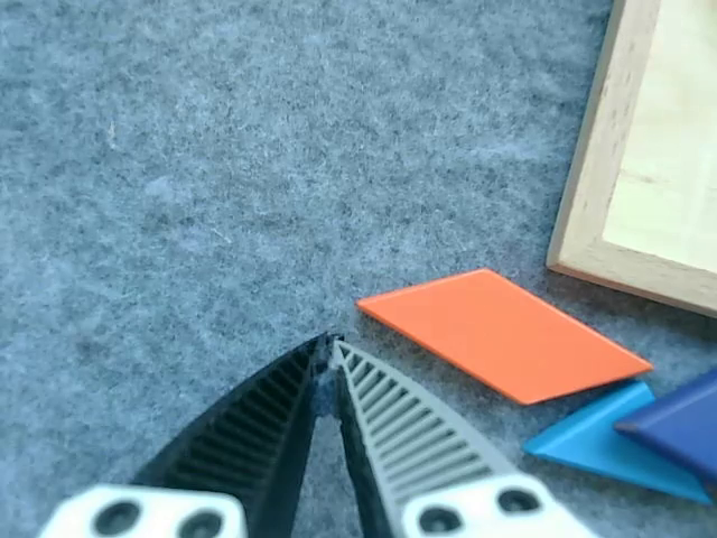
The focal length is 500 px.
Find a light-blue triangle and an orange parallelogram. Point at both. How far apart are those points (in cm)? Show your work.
Light-blue triangle: at (584, 442), depth ≈ 12.2 cm
Orange parallelogram: at (474, 318), depth ≈ 12.4 cm
Difference across the image ≈ 3.9 cm
Depth difference = 12.4 − 12.2 = 0.2 cm
Straight-line distance = √(difference across the image² + depth difference²) = √(3.9² + 0.2²) = 3.9 cm
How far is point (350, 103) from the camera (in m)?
0.137
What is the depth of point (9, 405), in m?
0.128
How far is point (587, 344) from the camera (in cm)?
12.4
